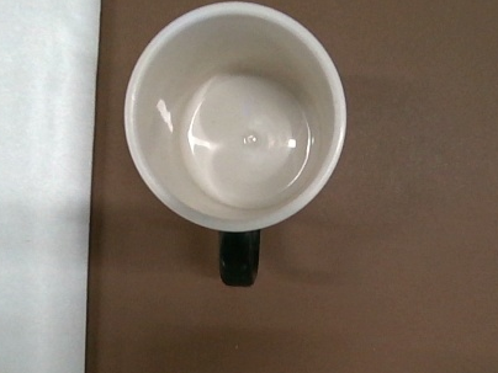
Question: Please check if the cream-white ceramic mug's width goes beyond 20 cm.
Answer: Nope.

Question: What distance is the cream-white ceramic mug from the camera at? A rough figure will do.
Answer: 28 cm.

